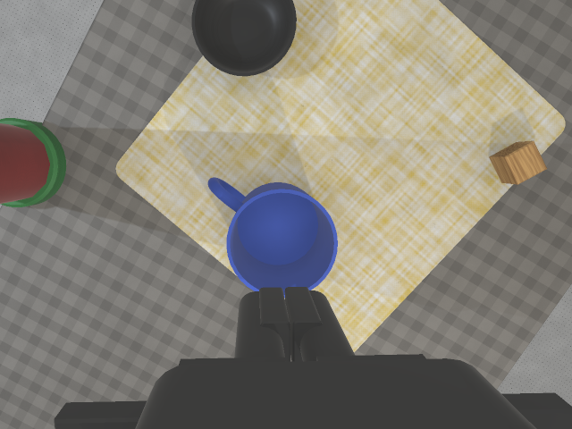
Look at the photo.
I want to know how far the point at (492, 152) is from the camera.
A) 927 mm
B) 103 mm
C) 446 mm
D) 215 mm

C

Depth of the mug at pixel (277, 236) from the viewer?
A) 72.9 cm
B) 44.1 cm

B

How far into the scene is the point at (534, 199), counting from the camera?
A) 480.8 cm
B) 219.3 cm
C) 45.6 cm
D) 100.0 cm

C

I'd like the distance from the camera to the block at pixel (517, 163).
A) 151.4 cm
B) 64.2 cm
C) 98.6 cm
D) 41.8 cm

D

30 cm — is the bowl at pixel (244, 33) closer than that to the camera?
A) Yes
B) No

B

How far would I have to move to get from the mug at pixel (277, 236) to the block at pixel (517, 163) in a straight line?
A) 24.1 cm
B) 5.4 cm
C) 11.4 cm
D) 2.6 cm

A

